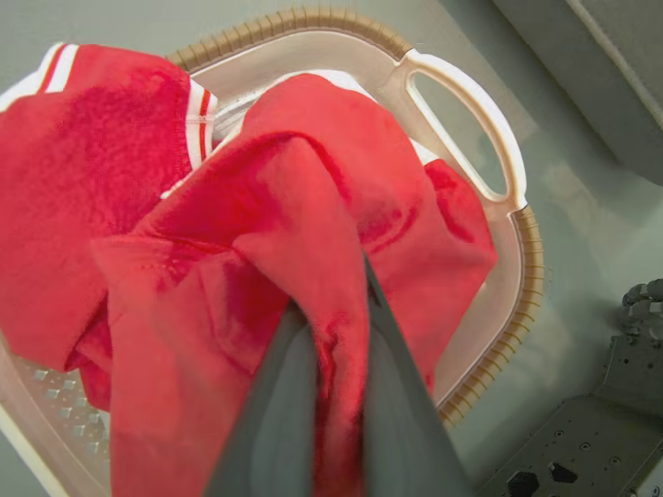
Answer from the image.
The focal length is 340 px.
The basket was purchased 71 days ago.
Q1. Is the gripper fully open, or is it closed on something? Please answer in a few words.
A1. Closed on something.

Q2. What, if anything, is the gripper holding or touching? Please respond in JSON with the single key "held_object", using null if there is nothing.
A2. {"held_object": "red fabric"}

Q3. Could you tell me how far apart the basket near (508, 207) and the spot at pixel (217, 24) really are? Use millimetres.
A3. roughly 325 millimeters

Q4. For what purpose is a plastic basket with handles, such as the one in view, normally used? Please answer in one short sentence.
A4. It is normally used for holding and carrying household items such as laundry.

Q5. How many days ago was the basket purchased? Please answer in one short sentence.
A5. The basket was purchased 71 days ago.

